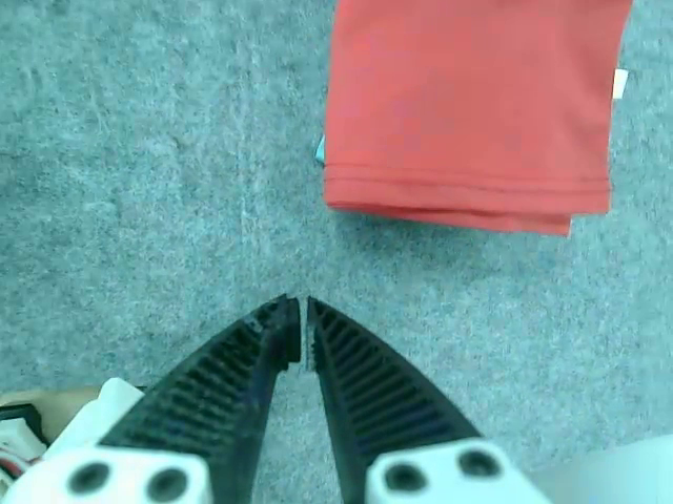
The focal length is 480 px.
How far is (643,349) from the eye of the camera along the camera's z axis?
15.12 inches

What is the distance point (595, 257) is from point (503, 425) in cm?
14.6

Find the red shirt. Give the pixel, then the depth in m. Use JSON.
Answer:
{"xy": [472, 105], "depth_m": 0.233}

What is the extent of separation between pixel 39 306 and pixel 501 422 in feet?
0.946

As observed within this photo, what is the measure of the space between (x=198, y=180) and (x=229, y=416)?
0.179 metres

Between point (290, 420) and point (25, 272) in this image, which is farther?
point (290, 420)

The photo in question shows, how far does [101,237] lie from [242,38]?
12.7 cm

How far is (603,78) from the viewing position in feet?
0.794

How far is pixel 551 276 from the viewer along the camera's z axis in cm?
34.5

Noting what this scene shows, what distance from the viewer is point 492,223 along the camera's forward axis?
0.792 feet

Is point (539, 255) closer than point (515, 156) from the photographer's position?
No

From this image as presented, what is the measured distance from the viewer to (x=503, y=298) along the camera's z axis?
328 millimetres

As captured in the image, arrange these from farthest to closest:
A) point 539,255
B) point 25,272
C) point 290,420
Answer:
1. point 539,255
2. point 290,420
3. point 25,272

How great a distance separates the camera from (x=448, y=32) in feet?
0.758

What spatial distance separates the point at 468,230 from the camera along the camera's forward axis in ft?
1.034

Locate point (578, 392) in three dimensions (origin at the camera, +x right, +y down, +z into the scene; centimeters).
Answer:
(18.4, 10.9, 35.6)

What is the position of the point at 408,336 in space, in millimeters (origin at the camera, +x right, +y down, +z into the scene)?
(48, 56, 297)

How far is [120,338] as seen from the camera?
235 millimetres
